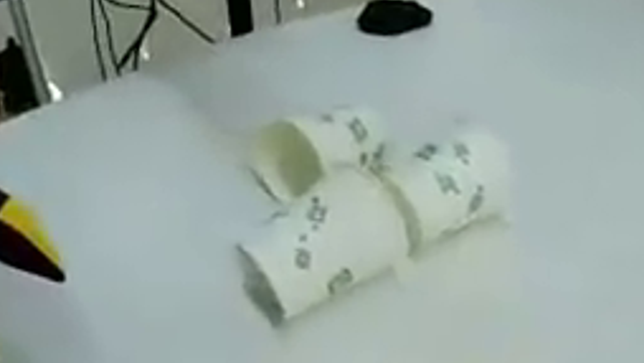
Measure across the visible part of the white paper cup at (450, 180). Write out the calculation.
Real size ~ 5.7 cm
Edge pixels: (434, 143), (469, 222)
Size in pixels = sqrt((469 - 434)**2 + (222 - 143)**2) = 86 px
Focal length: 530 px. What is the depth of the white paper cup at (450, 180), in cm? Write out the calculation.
Distance = focal length * real size / size in pixels = 530 * 5.7 / 86 = 35.1 cm
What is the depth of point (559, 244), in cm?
36.0
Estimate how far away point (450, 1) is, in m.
0.73
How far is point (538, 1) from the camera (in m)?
0.76
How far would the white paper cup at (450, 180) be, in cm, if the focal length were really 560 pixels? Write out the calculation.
Distance = focal length * real size / size in pixels = 560 * 5.7 / 86 = 37.1 cm
